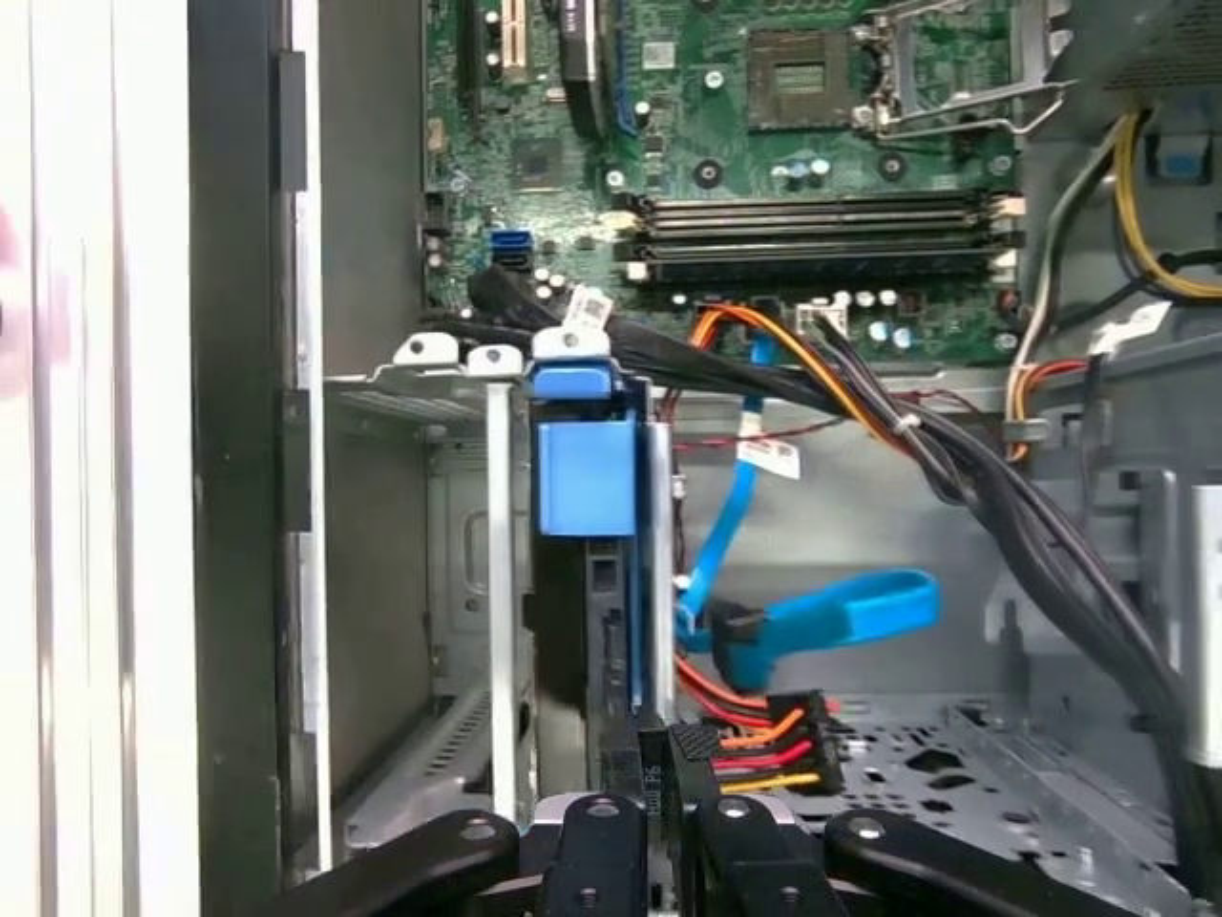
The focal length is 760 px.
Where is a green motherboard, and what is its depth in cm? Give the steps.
Location: (715, 132)
Endpoints: (427, 178), (1017, 183)
Size in pixels = sqrt((1017 - 427)**2 + (183 - 178)**2) = 590 px
True size ~ 24.3 cm
Depth = focal length * true size / size in pixels = 760 * 24.3 / 590 = 31.3 cm
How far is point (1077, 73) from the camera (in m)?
0.272
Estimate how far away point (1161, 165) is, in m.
0.310
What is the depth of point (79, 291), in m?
0.351
